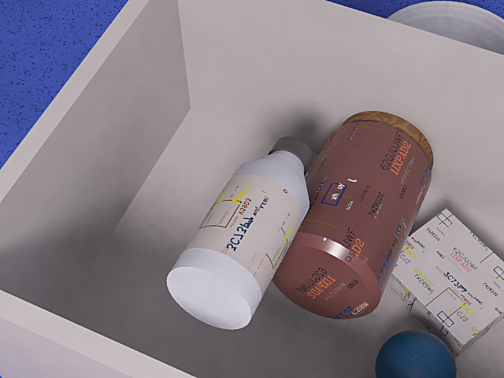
> How long would a straight line from the box seen at <450, 282> to the jar seen at <357, 216> be? Answer in a sentence.
That's roughly 4.4 inches.
> Find the distance between the box seen at <450, 282> and the camera. Tell me briefly.
Roughly 22.9 inches.
> Are the camera and pixel <227, 78> more than 10 inches apart? True or false?
true
> I'd like the distance from the camera to pixel <45, 97>. Answer in a sentence.
I'd estimate 28.5 inches.
> Who's closer to the camera, pixel <483, 43> or pixel <303, 179>? Answer in a sentence.
Pixel <303, 179> is in front.
> Between pixel <412, 218> and the bottle seen at <244, 237>, which is at greater depth? Tell me briefly.
pixel <412, 218>
